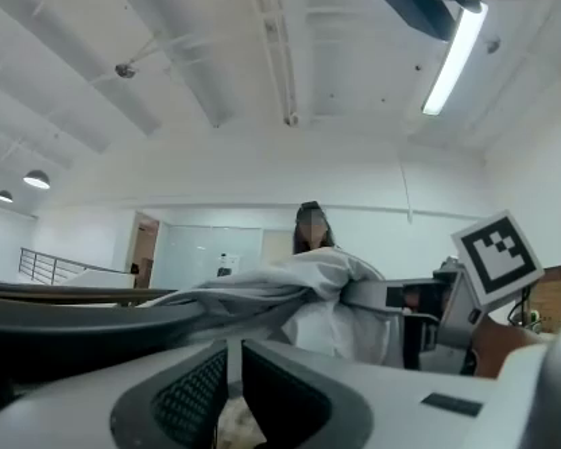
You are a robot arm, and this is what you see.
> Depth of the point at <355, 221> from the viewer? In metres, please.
I'd estimate 2.639 m.
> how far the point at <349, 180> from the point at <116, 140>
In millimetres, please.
They're about 4509 mm apart.
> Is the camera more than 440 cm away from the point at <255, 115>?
No.
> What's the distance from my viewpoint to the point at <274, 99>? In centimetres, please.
Around 279.3 cm.
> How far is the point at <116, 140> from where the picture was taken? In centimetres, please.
I'd estimate 330.6 cm.
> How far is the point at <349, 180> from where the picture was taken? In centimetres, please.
About 269.5 cm.
